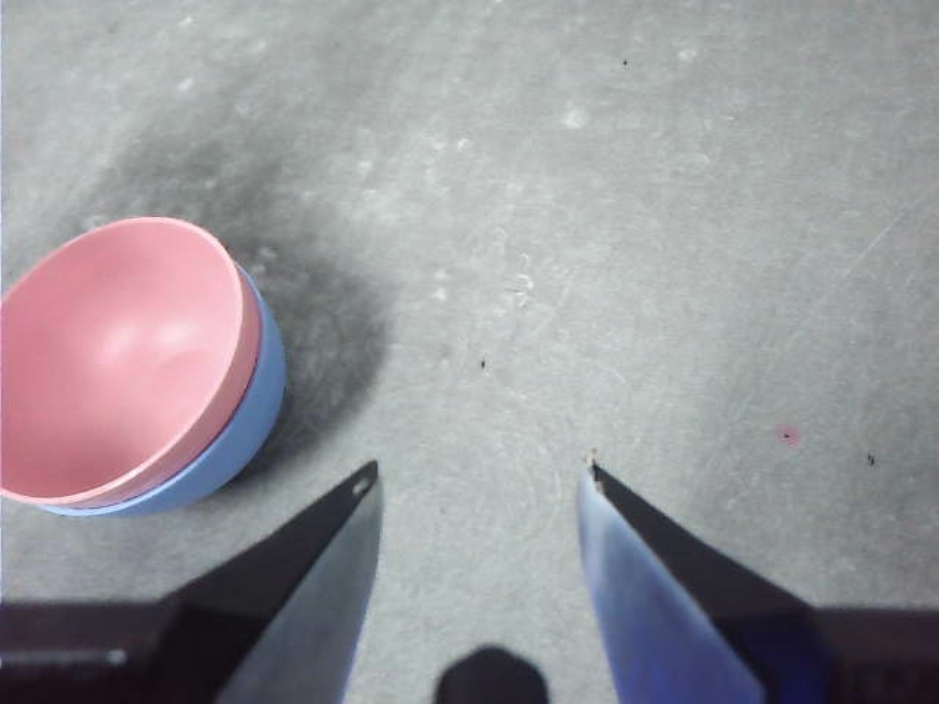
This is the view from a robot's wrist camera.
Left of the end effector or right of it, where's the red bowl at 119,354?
left
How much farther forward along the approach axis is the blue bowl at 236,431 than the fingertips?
0.147 meters
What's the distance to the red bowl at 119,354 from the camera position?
0.382 meters
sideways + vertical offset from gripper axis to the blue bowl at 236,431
0.108 meters left; 0.069 meters down
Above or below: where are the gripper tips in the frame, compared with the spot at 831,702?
above
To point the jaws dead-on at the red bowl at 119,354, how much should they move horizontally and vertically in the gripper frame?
0.207 meters left; 0.068 meters down
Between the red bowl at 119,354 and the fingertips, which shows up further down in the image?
the fingertips
